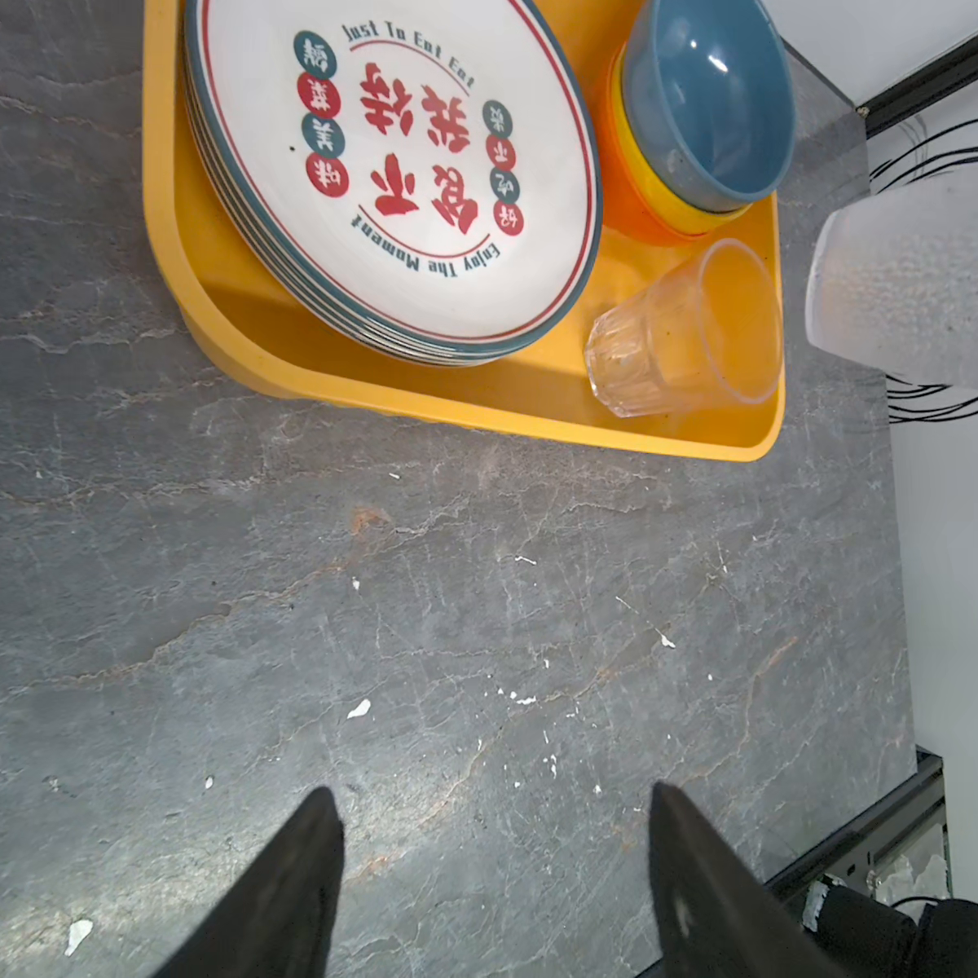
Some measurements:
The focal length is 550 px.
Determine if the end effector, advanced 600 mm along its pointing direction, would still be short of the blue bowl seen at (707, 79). No
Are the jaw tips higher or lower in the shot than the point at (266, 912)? Higher
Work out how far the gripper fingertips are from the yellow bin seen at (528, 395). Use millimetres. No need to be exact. 251 mm
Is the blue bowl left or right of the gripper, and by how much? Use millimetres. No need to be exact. 129 mm to the right
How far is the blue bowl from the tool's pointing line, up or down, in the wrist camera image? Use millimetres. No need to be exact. 150 mm up
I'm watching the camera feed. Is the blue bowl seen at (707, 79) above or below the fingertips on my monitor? Above
